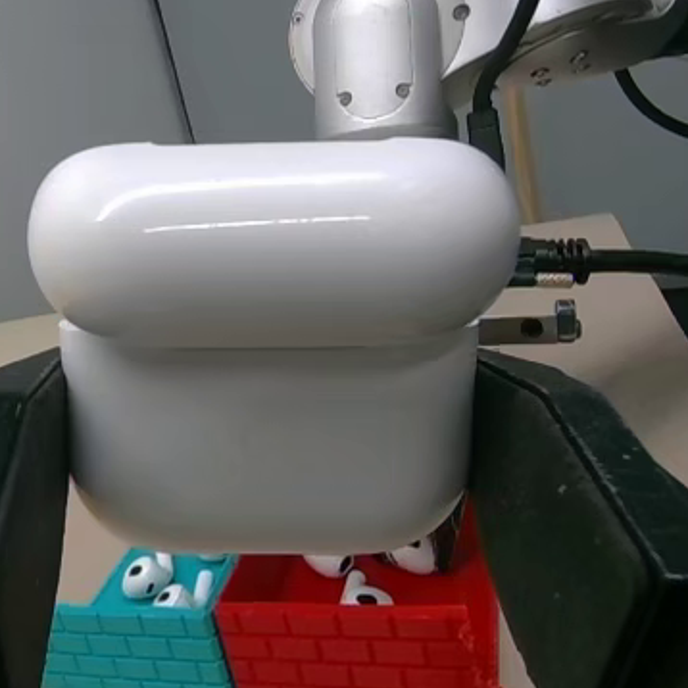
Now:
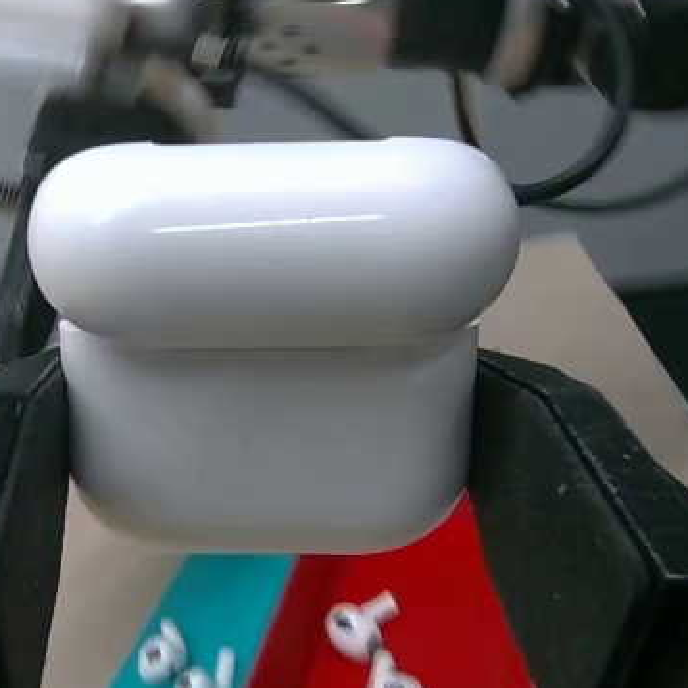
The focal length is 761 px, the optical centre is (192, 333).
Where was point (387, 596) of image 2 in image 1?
hidden
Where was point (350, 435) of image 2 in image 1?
moved
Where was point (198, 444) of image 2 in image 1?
moved
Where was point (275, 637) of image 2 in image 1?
hidden
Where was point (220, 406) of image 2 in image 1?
moved
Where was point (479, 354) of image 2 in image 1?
on the gripper
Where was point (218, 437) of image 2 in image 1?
moved
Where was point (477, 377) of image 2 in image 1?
on the gripper
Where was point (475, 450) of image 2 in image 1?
on the gripper
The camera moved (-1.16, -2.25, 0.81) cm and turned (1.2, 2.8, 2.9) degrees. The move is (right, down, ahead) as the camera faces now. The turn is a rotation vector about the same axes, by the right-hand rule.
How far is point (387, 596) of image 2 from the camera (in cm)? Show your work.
In image 1: hidden, so can't triangulate
Depth by eye ≈ 26.9 cm
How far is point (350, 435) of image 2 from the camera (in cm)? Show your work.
In image 1: it moved, so can't triangulate
Depth by eye ≈ 8.6 cm
